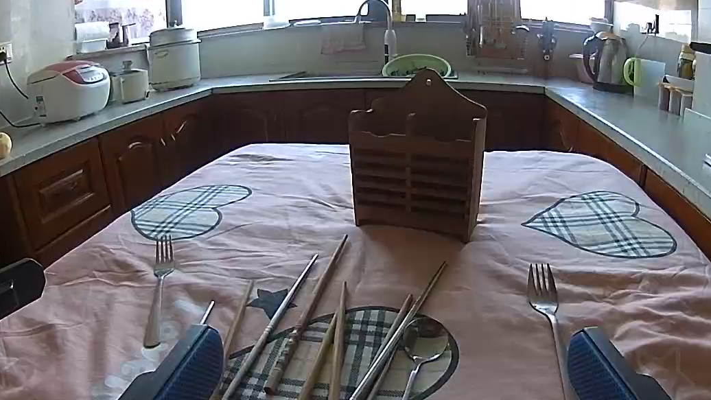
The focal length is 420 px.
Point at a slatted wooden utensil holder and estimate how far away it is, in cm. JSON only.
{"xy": [416, 146], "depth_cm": 42.4}
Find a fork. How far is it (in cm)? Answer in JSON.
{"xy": [541, 282], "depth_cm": 35.2}
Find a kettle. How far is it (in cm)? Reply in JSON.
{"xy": [607, 50], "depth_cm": 137.6}
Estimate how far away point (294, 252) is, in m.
0.420
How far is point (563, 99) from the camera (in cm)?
117.7
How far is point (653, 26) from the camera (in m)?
1.398
